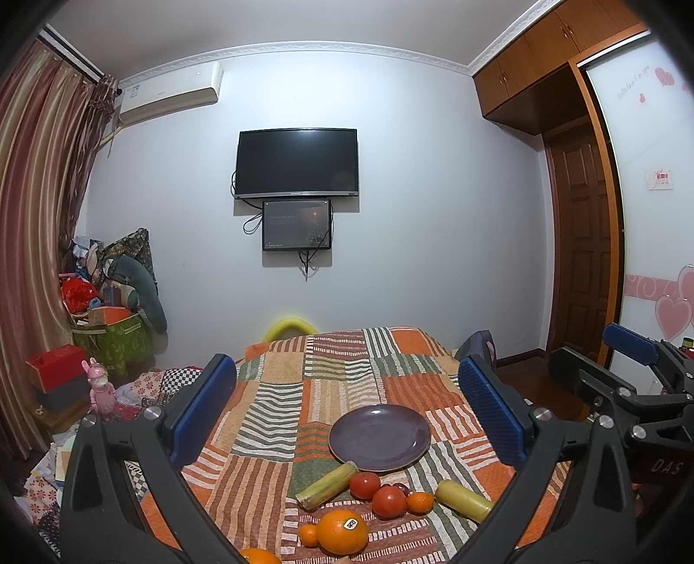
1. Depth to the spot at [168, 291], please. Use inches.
Approximately 56.6 in.
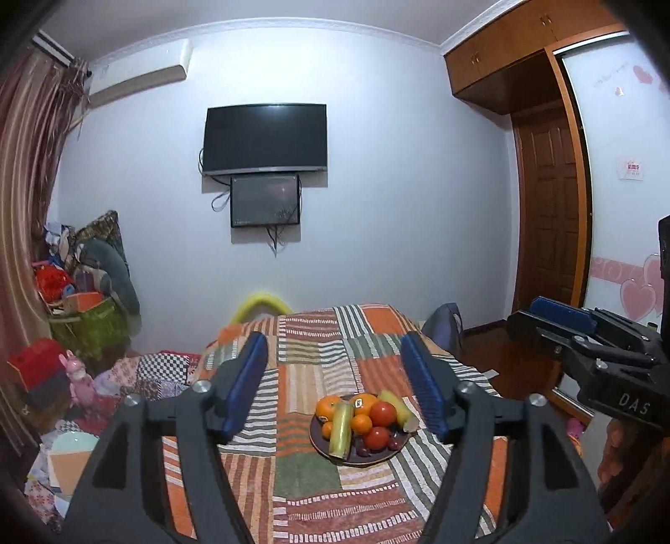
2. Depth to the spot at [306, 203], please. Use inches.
Approximately 58.7 in.
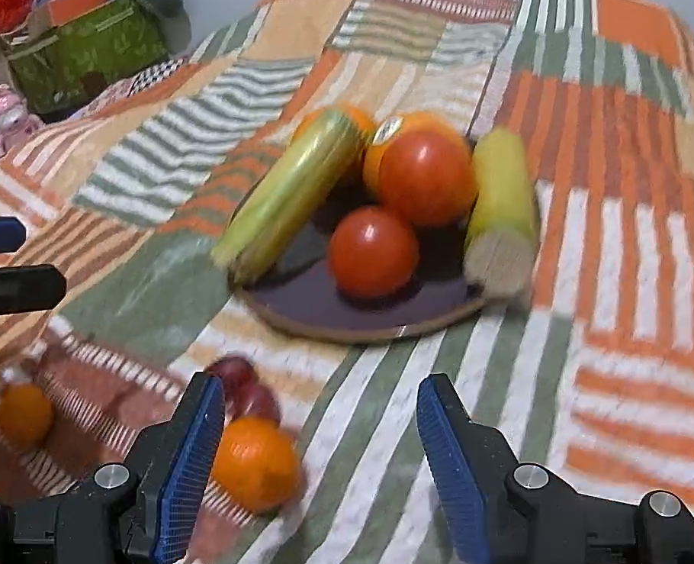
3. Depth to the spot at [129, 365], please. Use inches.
Approximately 9.3 in.
